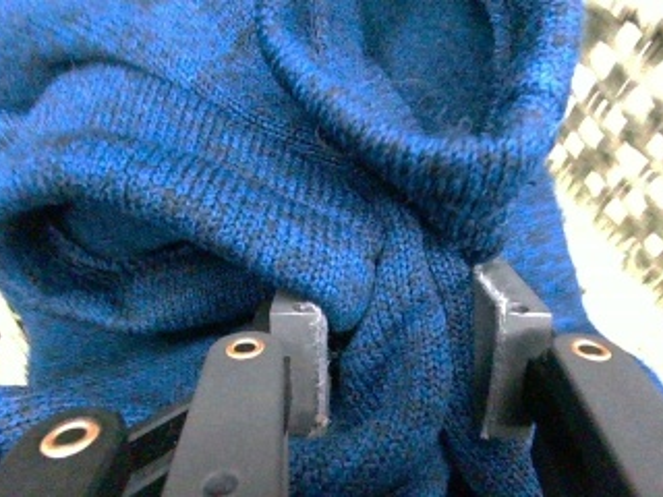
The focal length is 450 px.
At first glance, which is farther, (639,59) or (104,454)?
(639,59)

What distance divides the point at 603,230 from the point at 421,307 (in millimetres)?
109

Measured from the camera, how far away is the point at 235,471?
50 mm

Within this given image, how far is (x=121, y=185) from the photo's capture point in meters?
0.08

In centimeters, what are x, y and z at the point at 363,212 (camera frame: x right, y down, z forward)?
(0.6, -0.7, 8.8)

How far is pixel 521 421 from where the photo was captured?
0.08 meters

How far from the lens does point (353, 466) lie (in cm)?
7.6

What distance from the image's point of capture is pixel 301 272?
8.0cm

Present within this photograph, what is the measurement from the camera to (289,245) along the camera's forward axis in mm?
81

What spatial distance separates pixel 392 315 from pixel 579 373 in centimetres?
3.3

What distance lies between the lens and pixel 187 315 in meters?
0.09

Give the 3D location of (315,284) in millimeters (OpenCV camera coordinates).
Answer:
(-3, 6, 81)

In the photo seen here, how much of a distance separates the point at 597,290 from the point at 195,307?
0.14 meters

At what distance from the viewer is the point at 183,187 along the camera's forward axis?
0.08m

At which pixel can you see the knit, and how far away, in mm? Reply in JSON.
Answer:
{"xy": [222, 177], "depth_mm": 83}

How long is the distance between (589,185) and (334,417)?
122 mm

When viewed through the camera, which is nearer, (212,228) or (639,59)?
(212,228)

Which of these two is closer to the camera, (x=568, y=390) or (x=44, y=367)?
(x=568, y=390)
